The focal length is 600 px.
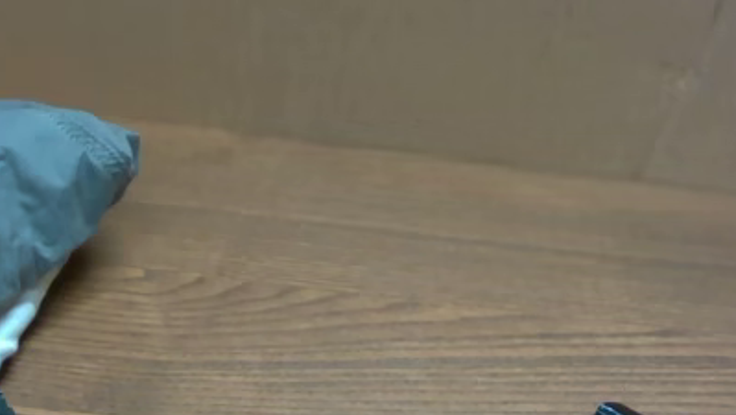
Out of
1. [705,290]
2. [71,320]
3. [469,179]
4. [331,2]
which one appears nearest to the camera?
[71,320]

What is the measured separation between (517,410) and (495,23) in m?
0.366

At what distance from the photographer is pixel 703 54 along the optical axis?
60.3 cm

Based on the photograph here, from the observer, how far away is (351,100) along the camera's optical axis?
59.7 cm

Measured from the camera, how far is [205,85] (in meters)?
0.577

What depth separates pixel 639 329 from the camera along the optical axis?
17.03 inches

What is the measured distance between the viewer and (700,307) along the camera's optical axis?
47.4 centimetres

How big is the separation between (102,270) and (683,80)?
1.832ft

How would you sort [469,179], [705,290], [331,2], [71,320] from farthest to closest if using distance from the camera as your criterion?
[469,179] → [331,2] → [705,290] → [71,320]

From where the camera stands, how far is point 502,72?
0.596m

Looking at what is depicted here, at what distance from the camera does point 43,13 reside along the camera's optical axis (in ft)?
1.732

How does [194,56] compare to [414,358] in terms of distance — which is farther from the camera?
[194,56]

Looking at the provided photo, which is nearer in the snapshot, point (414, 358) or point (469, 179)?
point (414, 358)

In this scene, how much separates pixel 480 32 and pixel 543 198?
0.168 metres

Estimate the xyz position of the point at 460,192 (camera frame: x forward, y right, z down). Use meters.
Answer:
(0.574, 0.084, -0.014)

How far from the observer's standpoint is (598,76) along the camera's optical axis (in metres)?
0.606

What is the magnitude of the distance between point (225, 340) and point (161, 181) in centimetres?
20.1

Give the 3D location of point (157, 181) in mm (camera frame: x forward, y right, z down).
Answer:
(491, -178, -22)

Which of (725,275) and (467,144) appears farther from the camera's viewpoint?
(467,144)

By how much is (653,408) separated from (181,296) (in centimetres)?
29.0

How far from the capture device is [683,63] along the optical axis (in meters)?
0.606

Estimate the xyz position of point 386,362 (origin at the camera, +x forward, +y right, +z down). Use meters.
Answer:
(0.354, 0.010, 0.091)

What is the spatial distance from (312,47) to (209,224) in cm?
21.4
